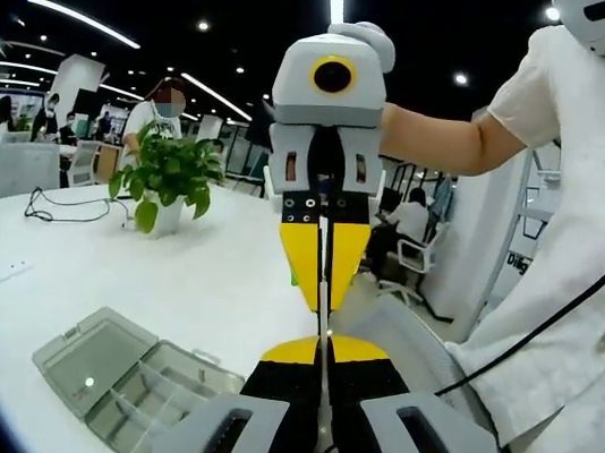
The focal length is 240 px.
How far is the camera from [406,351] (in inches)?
8.38

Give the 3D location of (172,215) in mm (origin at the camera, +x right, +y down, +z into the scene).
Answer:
(-383, -33, 628)

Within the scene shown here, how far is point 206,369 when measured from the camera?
0.219 m

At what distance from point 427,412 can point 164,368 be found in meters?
0.300

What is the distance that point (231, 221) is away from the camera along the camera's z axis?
0.976 metres

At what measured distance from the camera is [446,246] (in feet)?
7.505

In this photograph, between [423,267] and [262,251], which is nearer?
[262,251]

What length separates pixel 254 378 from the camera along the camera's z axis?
0.225ft

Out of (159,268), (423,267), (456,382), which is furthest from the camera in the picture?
(423,267)

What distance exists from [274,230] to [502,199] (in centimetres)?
200.5

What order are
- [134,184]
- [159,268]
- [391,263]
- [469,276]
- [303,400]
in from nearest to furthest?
[303,400] → [159,268] → [134,184] → [469,276] → [391,263]

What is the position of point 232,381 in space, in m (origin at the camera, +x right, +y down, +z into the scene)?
(-0.079, 0.165, 0.211)

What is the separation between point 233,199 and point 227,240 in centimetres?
79.7

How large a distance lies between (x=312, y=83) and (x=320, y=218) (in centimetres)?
8.3

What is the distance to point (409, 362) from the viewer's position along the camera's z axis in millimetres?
197

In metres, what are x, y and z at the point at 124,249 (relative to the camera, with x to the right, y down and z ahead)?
(-0.434, 0.053, 0.457)

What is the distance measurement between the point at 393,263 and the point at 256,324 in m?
2.730

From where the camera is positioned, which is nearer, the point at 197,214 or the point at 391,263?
the point at 197,214

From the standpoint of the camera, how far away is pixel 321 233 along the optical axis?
125mm

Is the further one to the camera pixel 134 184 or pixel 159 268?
pixel 134 184

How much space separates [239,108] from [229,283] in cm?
558.7

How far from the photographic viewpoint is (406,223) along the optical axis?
2.603 meters

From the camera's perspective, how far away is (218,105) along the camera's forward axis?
16.184 feet
